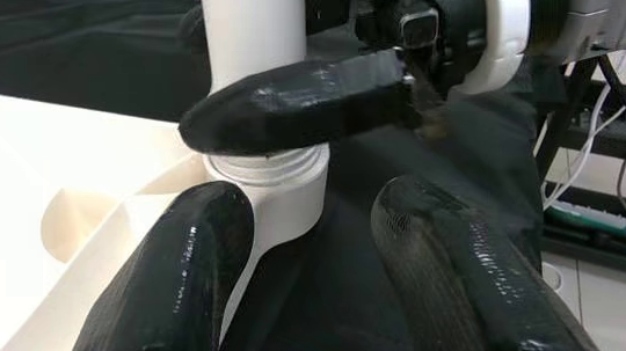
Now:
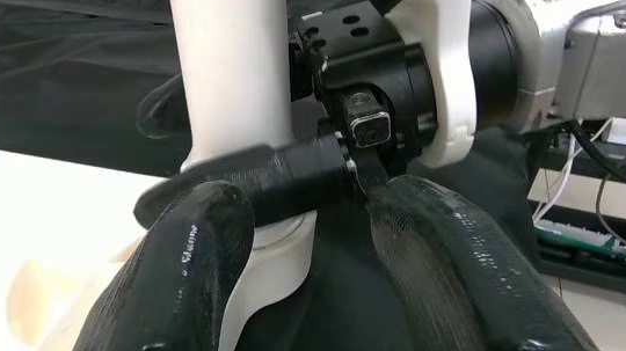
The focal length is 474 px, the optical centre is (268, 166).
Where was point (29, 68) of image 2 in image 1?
[57, 31]
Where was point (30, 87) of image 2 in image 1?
[59, 47]
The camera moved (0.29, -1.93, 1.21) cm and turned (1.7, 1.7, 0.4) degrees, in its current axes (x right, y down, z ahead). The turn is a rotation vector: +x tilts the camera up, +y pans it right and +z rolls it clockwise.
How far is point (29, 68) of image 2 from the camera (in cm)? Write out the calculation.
Same point in image 1: (57, 31)
Lens distortion: small
Corrected for the turn = (57, 31) rotated by (-1.7, -1.7, -0.4) degrees = (41, 46)
Shift in y = 46 - 68 = -22 px
Pixels from centre = 46 - 166 = -120 px
Depth = (focal length × move down - pixels from centre × move ahead) / shift = (474 × (-1.93) - (-120) × 1.21) / (-22) = (-914.82 - (-145.2)) / (-22) = -769.62 / (-22) = 35.0 cm
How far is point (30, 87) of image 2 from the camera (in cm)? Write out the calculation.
Same point in image 1: (59, 47)
Lens distortion: small
Corrected for the turn = (59, 47) rotated by (-1.7, -1.7, -0.4) degrees = (43, 62)
Shift in y = 62 - 87 = -25 px
Pixels from centre = 62 - 166 = -104 px
Depth = (focal length × move down - pixels from centre × move ahead) / shift = (474 × (-1.93) - (-104) × 1.21) / (-25) = (-914.82 - (-125.84)) / (-25) = -788.98 / (-25) = 31.6 cm
